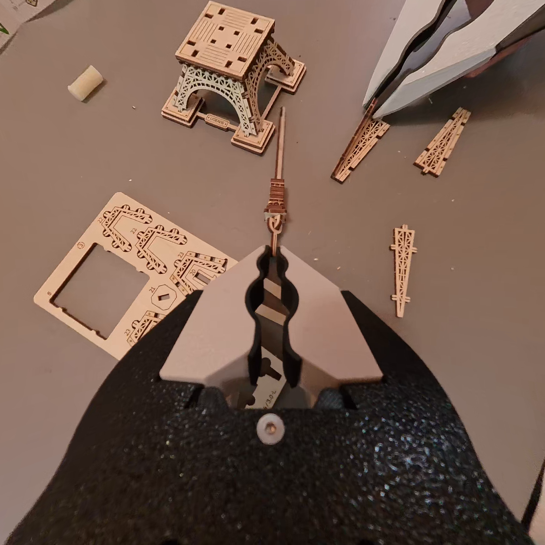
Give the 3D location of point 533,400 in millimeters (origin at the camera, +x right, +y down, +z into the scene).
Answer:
(155, 76, 136)

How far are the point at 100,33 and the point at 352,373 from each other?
308mm

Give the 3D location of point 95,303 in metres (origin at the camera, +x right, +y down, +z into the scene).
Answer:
(-0.115, 0.020, 0.149)

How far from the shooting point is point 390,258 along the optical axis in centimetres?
15.3

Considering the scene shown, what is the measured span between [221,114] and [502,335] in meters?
0.245

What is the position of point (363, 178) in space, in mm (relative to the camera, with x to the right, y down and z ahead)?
(65, -68, 164)

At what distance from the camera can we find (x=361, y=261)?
0.502 feet

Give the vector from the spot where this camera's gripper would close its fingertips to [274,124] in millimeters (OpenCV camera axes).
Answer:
(1, -98, 21)

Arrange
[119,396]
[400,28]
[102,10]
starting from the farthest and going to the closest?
[102,10] → [400,28] → [119,396]

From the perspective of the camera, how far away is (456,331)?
144 millimetres

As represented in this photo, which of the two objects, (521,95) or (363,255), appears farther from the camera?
(521,95)

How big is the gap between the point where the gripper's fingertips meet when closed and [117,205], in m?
0.113

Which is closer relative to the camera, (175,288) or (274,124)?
(175,288)

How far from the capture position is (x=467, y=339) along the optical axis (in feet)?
0.469

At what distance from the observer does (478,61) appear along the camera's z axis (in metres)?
0.131

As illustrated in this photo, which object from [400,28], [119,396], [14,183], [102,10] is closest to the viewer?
[119,396]

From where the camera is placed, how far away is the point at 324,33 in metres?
0.188

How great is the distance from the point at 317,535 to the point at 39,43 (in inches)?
13.42

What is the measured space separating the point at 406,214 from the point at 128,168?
7.95 inches

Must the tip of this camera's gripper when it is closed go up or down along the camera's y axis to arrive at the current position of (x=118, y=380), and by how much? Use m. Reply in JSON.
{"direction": "down", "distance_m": 0.044}

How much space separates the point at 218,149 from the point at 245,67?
5.1 centimetres

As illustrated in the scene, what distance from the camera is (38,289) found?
5.96 inches

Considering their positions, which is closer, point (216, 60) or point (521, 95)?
point (216, 60)

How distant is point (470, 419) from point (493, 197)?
0.146m

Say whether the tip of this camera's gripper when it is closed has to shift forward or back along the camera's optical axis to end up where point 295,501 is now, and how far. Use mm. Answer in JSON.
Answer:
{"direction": "back", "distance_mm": 112}

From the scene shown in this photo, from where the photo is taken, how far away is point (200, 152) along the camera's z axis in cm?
16.9

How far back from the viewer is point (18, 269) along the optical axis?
15.4cm
